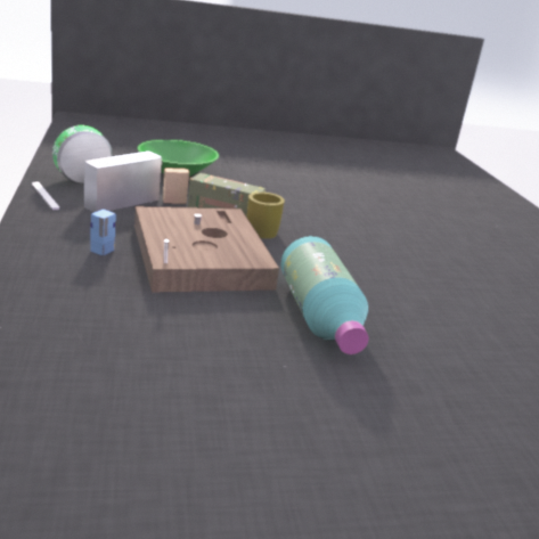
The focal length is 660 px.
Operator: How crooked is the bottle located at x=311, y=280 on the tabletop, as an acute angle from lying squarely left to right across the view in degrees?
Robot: 78
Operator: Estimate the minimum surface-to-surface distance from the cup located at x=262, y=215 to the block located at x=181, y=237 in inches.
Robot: 0.2
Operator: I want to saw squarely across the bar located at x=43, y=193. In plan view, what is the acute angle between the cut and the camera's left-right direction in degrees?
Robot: 36
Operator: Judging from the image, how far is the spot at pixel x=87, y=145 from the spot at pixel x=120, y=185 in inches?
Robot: 4.3
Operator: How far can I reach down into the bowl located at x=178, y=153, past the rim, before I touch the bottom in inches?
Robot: 1.4
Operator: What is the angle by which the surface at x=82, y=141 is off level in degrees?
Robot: 90
